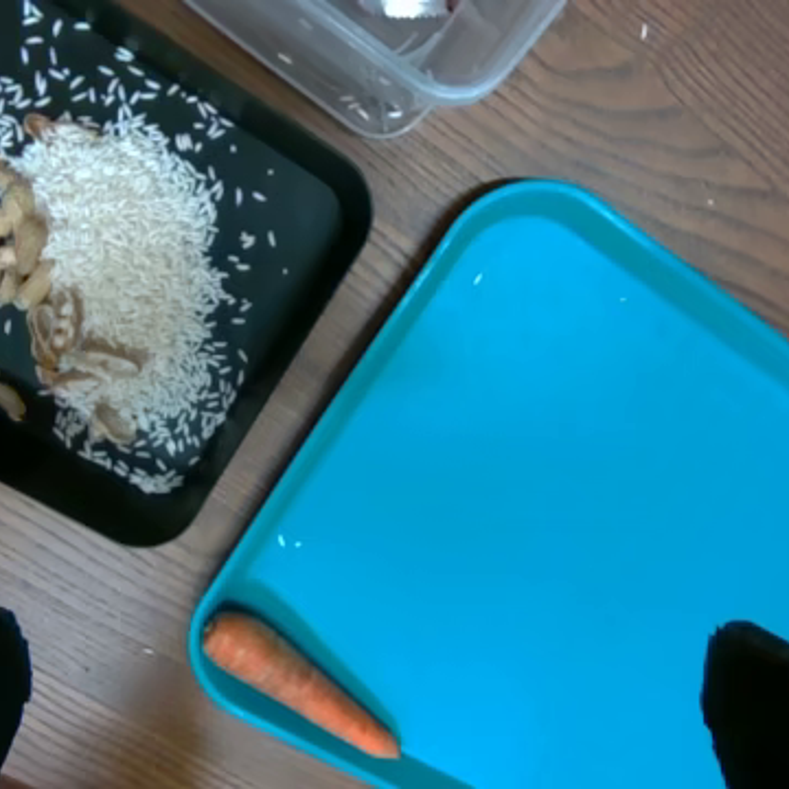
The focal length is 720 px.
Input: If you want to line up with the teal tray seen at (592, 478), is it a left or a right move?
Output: right
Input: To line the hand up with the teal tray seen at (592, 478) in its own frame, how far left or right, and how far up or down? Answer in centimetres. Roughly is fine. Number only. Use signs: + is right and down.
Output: 11, 12
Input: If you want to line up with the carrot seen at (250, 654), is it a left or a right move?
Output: left
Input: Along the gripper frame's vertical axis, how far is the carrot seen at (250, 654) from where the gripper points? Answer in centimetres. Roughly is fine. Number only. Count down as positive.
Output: 19
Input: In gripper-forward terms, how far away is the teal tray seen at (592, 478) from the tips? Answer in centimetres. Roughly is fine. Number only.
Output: 23
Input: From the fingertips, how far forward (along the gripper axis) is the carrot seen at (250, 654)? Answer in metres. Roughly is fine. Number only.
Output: 0.18
